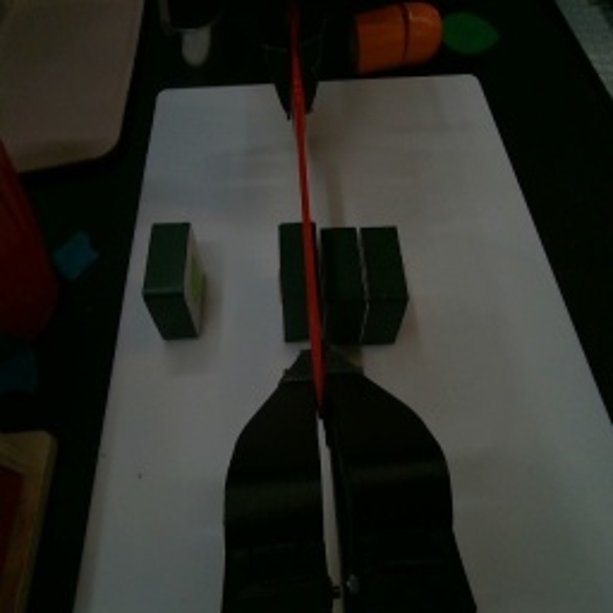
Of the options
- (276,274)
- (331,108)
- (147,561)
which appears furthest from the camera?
(331,108)

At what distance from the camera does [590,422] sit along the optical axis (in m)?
0.19

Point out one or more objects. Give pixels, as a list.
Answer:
- blade (310, 240)

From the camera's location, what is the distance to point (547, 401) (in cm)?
19.4

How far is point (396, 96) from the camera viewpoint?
0.31 meters

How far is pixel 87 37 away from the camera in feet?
1.11

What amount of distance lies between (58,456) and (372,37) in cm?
31.9

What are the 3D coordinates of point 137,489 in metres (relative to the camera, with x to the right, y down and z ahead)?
(-0.083, 0.067, 0.179)

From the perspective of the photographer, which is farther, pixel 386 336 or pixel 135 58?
pixel 135 58

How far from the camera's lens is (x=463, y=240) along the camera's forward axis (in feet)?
0.80

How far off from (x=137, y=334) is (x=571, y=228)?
28.4cm

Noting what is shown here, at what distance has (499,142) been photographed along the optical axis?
0.28 meters

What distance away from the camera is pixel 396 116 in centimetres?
29.9

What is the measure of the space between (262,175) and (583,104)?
0.27 m

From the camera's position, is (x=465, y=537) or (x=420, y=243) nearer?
(x=465, y=537)

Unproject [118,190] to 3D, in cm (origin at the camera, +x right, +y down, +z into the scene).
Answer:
(-13.9, -6.4, 26.8)

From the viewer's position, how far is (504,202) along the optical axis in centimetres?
25.7

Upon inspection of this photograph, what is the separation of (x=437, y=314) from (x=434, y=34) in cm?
21.4
